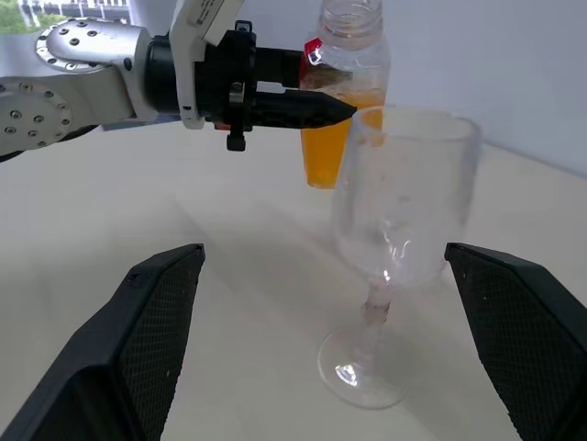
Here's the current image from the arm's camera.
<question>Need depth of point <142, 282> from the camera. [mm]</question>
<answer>72 mm.</answer>
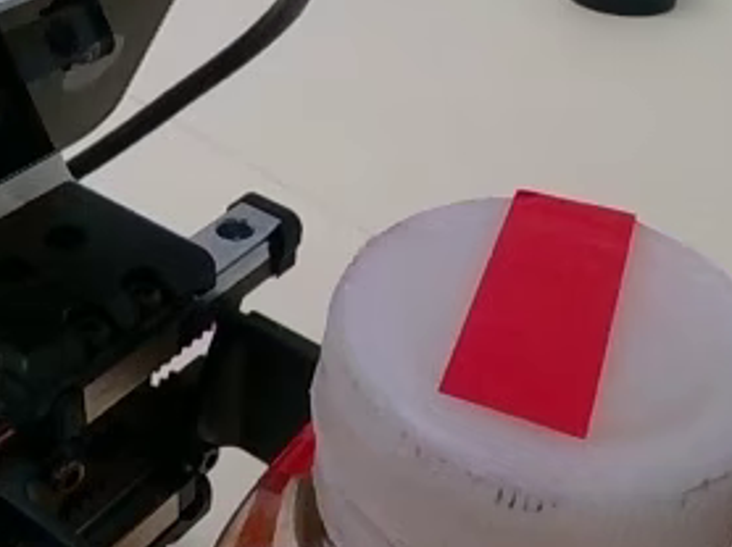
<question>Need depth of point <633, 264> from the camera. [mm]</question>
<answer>102 mm.</answer>
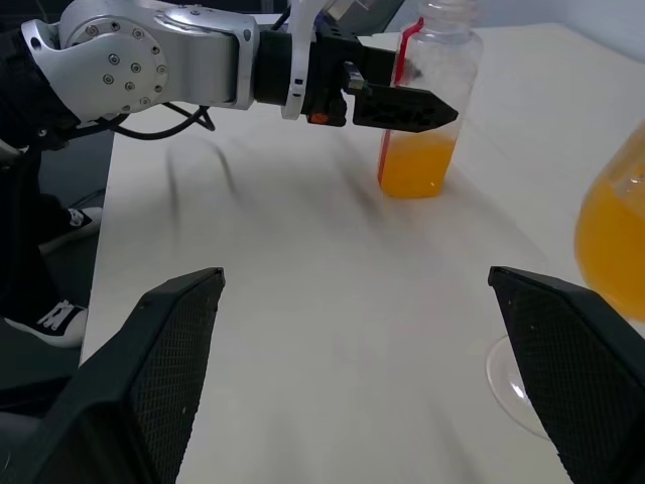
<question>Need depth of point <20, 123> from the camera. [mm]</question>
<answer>242 mm.</answer>
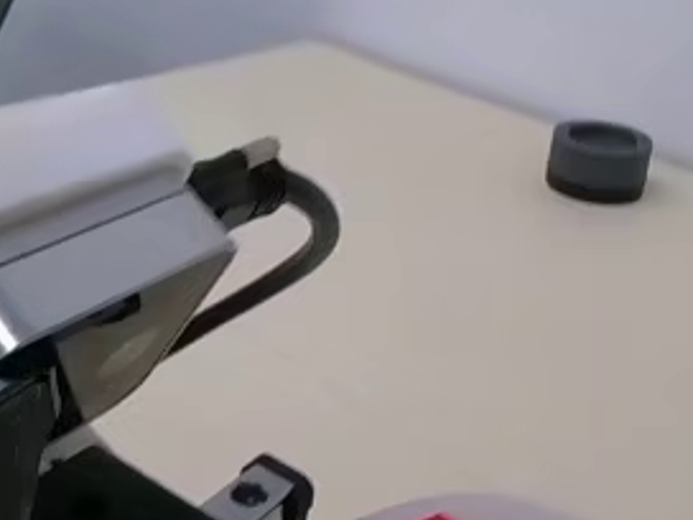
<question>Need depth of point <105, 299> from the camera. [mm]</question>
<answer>115 mm.</answer>
